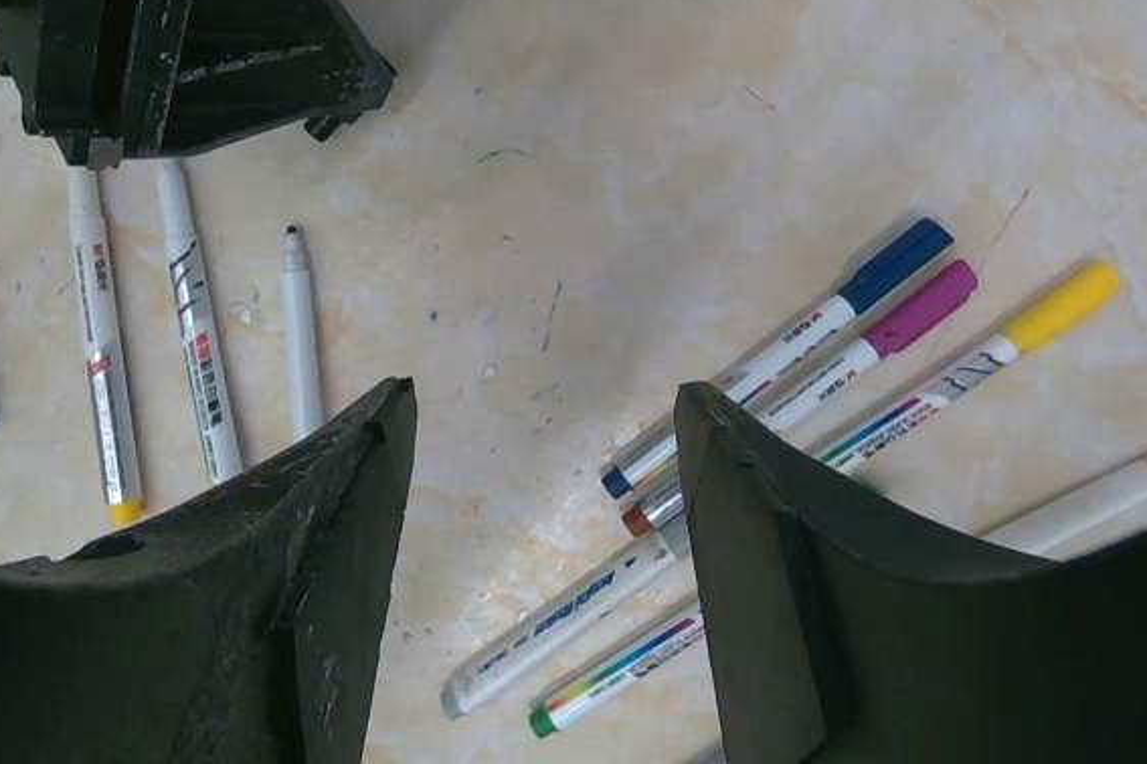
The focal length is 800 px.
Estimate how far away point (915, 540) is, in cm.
7.6
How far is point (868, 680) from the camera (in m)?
0.061
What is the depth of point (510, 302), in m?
0.265
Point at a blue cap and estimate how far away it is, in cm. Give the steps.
Pixel: (925, 239)
Edges: (848, 300), (941, 228)
Size in pixels = sqrt((941 - 848)^2 + (300 - 228)^2) = 118 px
Physical size ≈ 3.9 cm
Depth = focal length * physical size / size in pixels = 800 * 3.9 / 118 = 26.4 cm
